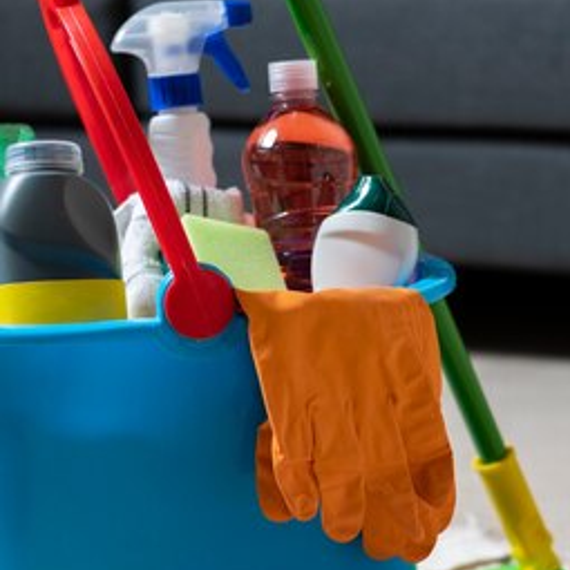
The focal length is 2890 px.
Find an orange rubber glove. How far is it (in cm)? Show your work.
Pixel: (352, 416)
Endpoints: (316, 293), (394, 555)
Span in pixels = sqrt((394 - 316)^2 + (555 - 293)^2) = 273 px
Physical span: about 16.1 cm
Depth = focal length * physical span / span in pixels = 2890 * 16.1 / 273 = 170.4 cm
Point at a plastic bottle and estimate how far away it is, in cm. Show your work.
Pixel: (296, 166)
Endpoints: (296, 287), (298, 61)
Span in pixels = sqrt((298 - 296)^2 + (287 - 61)^2) = 226 px
Physical span: about 14.6 cm
Depth = focal length * physical span / span in pixels = 2890 * 14.6 / 226 = 186.7 cm
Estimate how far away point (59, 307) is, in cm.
170.1
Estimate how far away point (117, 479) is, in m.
1.711
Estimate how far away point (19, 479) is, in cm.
171.9
